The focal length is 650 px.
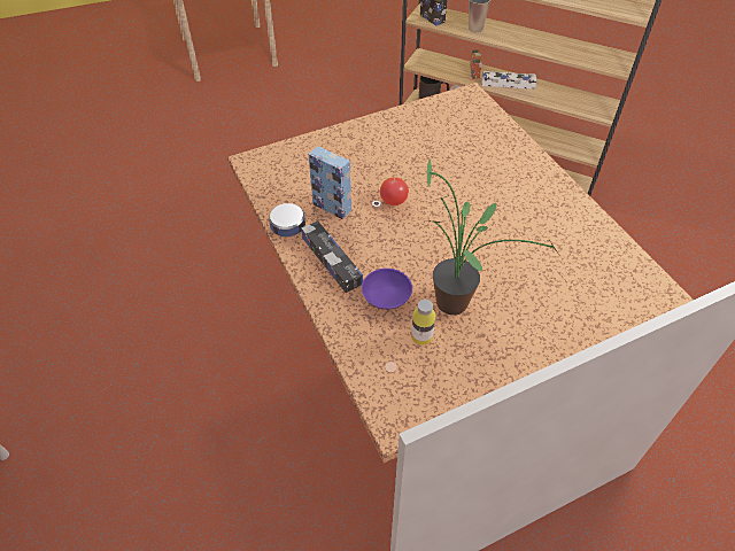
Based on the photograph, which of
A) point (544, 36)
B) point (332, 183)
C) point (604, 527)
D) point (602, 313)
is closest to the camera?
point (602, 313)

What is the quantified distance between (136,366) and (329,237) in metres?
0.990

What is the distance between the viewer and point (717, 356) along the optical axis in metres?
1.401

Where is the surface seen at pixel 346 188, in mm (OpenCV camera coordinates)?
(-50, -202, 1515)

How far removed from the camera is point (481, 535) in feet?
5.353

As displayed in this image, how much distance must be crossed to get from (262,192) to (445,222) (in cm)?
46.4

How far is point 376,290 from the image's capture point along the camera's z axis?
1.430 metres

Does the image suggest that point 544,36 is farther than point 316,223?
Yes

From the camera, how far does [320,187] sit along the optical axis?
1.539 m

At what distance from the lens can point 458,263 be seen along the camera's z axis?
131.7 cm

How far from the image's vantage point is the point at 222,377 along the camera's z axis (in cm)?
208.7

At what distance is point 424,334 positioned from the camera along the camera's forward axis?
4.315ft

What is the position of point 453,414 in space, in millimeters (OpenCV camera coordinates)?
(132, 215, 999)

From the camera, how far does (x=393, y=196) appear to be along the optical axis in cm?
155.8

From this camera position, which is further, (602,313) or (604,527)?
(604,527)

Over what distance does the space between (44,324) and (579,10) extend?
2046mm

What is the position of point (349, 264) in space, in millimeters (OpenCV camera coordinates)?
(-39, -24, 1436)

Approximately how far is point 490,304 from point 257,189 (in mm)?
656

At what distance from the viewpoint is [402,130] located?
179.1 centimetres

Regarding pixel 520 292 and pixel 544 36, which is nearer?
pixel 520 292

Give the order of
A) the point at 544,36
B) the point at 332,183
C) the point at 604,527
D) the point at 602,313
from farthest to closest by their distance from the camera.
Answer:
1. the point at 544,36
2. the point at 604,527
3. the point at 332,183
4. the point at 602,313

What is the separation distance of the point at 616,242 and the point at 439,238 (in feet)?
1.359

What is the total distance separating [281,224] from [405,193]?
0.308 m
